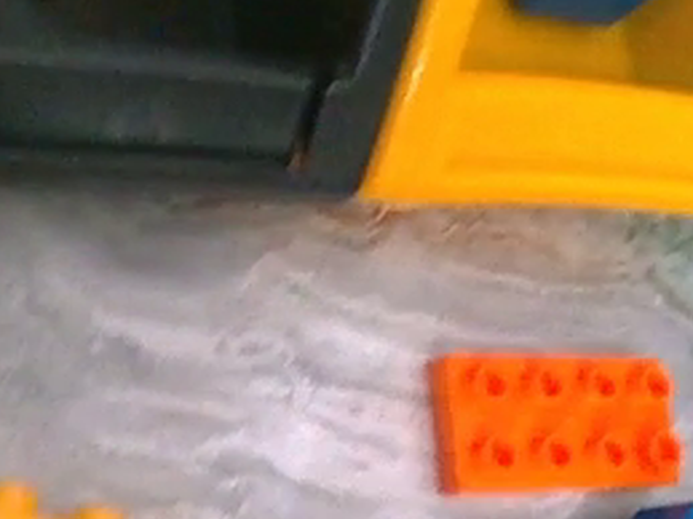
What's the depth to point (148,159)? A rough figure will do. 195 mm
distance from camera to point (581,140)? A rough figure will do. 237 mm
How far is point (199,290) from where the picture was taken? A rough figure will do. 226 mm
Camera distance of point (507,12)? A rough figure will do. 289 mm
